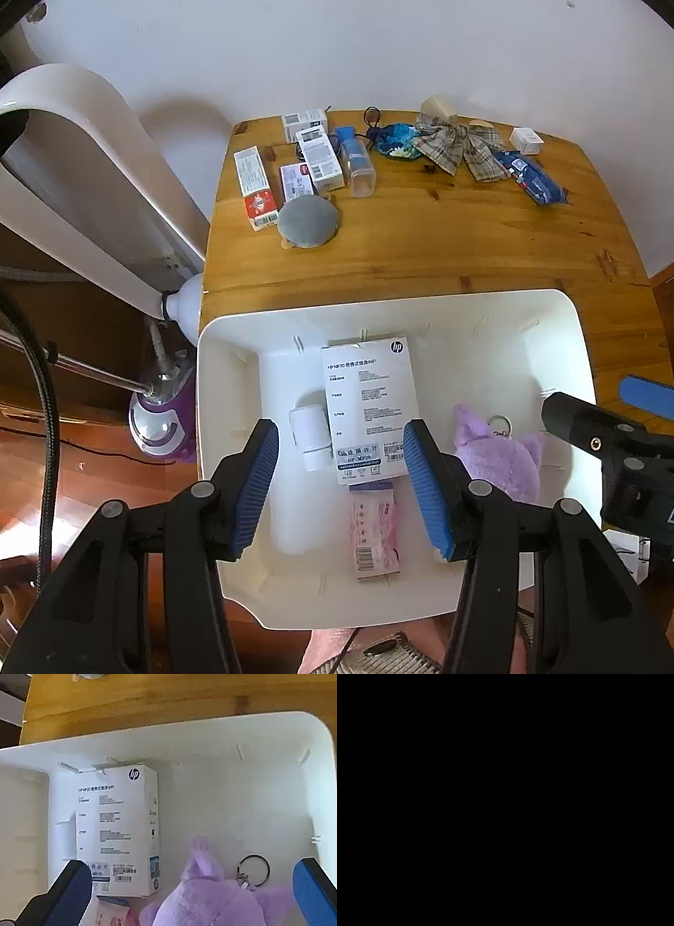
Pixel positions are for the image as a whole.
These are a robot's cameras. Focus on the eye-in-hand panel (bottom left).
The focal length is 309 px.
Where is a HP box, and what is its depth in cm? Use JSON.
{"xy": [117, 828], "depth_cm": 25.5}
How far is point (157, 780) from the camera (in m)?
0.28
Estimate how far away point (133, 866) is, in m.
0.24
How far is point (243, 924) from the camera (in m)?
0.18
